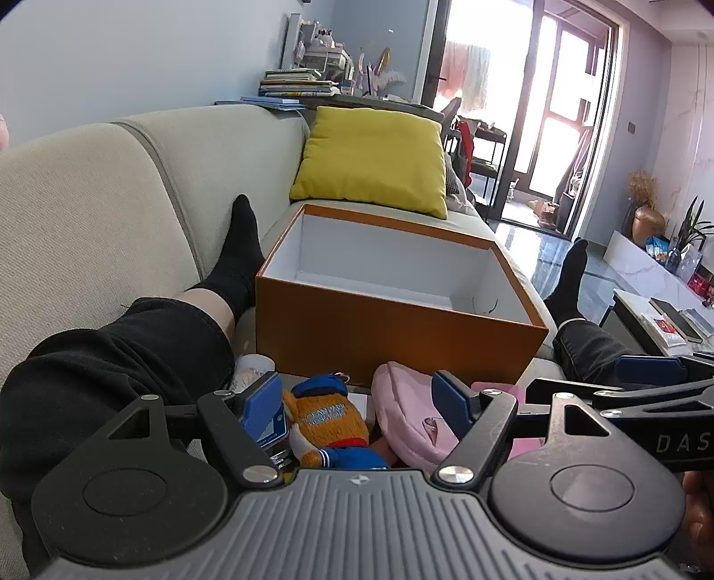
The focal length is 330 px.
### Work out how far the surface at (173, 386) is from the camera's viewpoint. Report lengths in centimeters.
The depth is 20.2 cm.

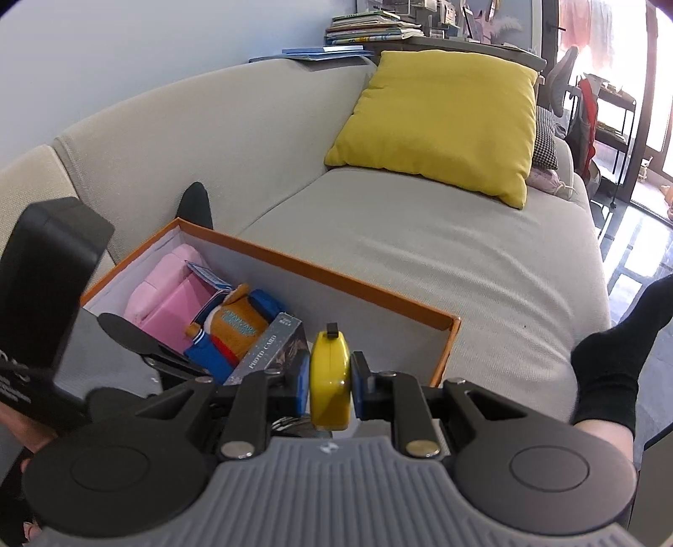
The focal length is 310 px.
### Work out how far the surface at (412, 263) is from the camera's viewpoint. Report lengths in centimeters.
The depth is 40.1 cm.

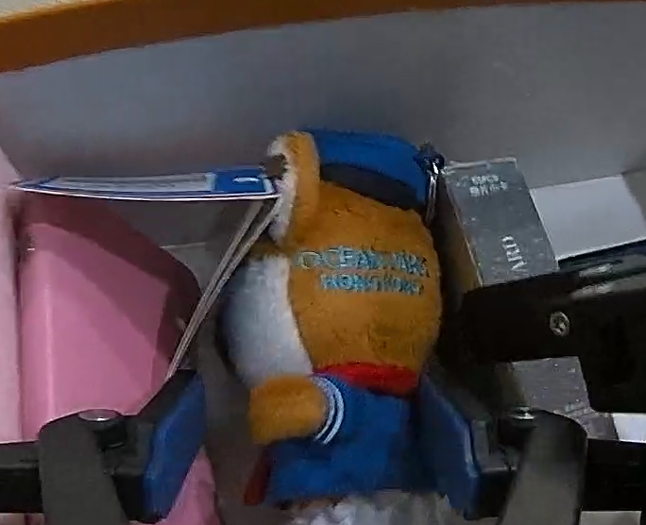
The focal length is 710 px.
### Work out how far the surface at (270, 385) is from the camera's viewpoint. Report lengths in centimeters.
The depth is 14.8 cm.

